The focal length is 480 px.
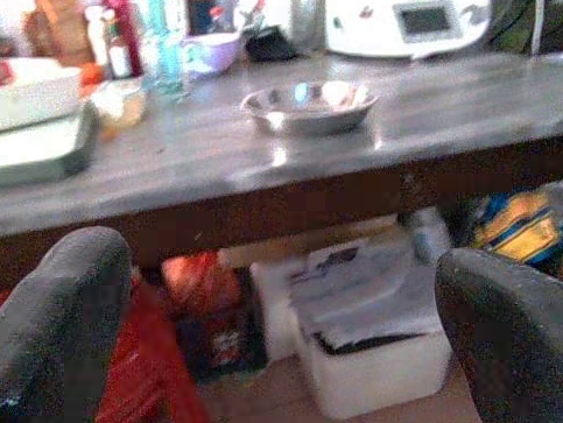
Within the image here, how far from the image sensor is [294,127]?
50.7 cm

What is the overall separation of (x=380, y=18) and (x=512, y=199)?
18.08 inches

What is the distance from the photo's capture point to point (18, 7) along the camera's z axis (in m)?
0.836

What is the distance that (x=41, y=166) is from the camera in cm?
43.7

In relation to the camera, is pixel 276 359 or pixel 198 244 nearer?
pixel 198 244

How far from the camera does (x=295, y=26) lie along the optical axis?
1035 mm

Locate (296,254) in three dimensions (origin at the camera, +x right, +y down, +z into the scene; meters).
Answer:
(0.032, 0.097, 1.060)

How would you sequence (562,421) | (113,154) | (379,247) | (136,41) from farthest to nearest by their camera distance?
(379,247)
(136,41)
(113,154)
(562,421)

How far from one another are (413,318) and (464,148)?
529mm

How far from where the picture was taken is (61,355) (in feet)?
0.212

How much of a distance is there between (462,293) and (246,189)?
351mm

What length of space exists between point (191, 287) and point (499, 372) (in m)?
1.006

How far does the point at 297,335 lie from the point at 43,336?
3.292 ft

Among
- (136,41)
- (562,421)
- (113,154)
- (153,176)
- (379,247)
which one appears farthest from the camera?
(379,247)

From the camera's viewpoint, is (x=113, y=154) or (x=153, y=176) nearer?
(x=153, y=176)

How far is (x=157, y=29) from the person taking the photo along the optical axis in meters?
0.691

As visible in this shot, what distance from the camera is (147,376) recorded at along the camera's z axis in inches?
24.95

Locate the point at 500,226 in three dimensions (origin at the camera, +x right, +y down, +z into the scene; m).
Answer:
(0.450, 0.032, 1.000)

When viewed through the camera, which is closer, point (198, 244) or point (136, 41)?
point (198, 244)

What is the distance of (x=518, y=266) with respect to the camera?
8.8 centimetres

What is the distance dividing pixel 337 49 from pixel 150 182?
656 mm

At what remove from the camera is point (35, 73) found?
0.596 metres

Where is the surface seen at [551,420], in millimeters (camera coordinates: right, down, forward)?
(38, 29, 67)
